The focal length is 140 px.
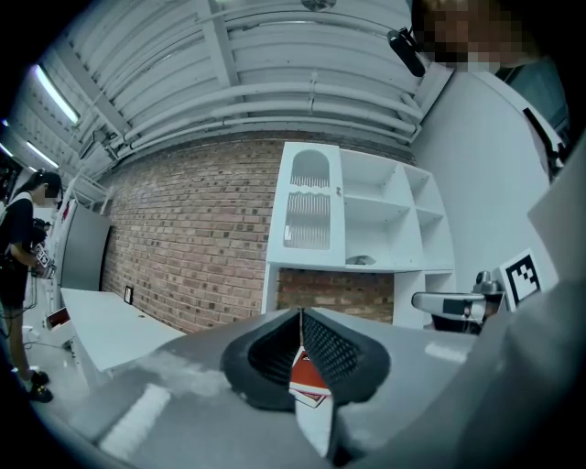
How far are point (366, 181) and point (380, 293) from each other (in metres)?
0.749

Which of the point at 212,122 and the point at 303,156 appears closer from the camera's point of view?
the point at 303,156

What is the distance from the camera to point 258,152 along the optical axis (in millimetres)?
1058

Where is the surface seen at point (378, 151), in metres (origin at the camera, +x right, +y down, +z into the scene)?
(0.796, -0.830, 1.096)

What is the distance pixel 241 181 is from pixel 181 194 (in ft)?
1.810

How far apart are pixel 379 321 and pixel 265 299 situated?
731 mm

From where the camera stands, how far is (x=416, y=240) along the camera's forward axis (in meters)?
0.548

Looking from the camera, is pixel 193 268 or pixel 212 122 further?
pixel 212 122

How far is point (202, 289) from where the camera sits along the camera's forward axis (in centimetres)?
75.7

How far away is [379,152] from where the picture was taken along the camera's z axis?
43.07 inches

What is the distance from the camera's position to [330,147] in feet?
2.162

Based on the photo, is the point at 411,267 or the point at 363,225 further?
the point at 363,225

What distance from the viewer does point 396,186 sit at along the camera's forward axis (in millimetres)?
698

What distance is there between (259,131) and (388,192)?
1.283 meters

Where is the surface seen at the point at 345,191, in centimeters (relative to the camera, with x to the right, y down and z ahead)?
(32.5, -29.9, 85.7)

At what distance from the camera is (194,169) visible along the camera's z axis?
3.344 ft

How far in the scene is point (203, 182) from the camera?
0.973m
